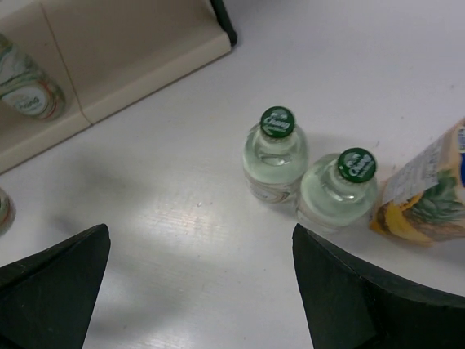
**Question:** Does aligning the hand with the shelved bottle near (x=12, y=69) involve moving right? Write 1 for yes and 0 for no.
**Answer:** 0

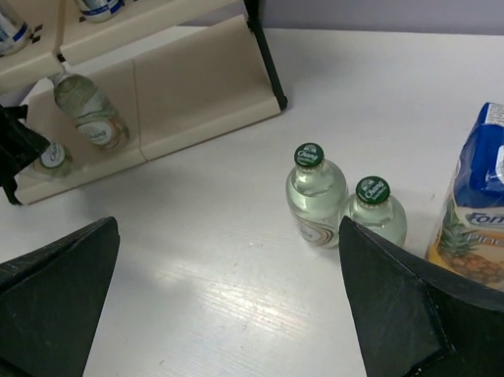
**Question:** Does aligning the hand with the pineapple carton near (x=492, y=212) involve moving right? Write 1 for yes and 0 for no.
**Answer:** 1

